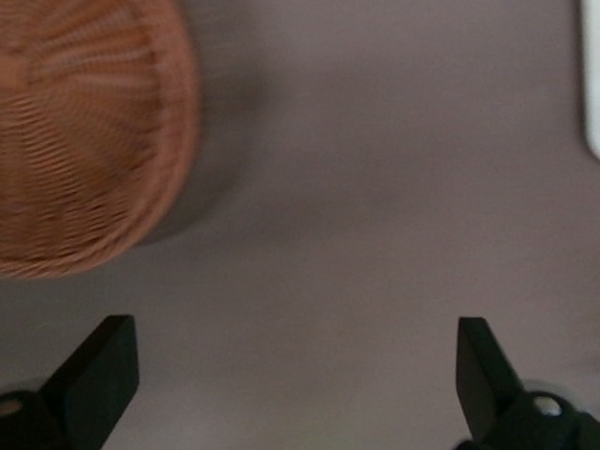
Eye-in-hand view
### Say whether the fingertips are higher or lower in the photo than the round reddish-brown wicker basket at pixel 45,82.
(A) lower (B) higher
(A)

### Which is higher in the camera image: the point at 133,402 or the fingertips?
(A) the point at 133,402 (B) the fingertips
(B)

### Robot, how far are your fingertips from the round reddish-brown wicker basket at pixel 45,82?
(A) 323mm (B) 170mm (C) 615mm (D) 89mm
(A)

